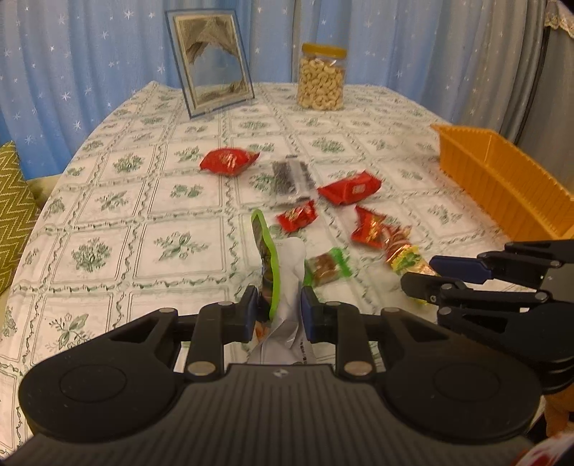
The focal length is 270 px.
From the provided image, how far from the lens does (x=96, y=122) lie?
2.240 feet

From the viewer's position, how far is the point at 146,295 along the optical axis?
19.4 centimetres

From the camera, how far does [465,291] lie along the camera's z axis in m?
0.12

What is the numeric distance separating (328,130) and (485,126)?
1.14 m

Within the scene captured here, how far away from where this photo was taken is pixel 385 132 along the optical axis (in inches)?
17.31

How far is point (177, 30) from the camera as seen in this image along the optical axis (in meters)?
0.35

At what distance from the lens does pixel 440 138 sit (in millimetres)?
336

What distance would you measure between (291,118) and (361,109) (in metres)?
0.18

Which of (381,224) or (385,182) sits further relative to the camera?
(385,182)

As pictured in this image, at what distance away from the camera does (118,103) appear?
26.20 inches

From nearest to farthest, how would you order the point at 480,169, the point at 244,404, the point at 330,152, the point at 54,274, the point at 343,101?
the point at 244,404 → the point at 54,274 → the point at 480,169 → the point at 330,152 → the point at 343,101

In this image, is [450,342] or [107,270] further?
[107,270]

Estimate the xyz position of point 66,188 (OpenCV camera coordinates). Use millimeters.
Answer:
(-310, -56, 295)

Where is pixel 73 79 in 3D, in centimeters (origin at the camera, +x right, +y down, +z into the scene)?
(-63.2, -45.3, 53.9)

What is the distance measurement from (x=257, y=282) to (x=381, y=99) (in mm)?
627

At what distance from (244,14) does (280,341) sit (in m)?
0.81

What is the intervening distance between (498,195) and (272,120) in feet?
1.25

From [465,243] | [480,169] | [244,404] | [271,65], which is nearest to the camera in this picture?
[244,404]

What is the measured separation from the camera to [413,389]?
0.158 feet

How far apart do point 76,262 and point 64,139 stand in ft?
2.61

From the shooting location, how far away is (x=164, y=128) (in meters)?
0.42

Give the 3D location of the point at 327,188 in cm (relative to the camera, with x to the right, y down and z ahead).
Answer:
(5.2, -4.3, 29.1)

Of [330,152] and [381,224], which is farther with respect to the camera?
[330,152]
